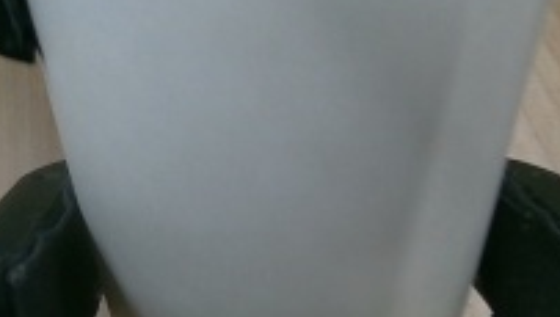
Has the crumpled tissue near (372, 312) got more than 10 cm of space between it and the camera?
can't see any crumpled tissue
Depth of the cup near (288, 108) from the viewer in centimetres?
approx. 5.4 cm
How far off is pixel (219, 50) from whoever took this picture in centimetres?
approx. 5.1 cm
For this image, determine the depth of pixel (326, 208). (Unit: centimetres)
approx. 6.1 cm
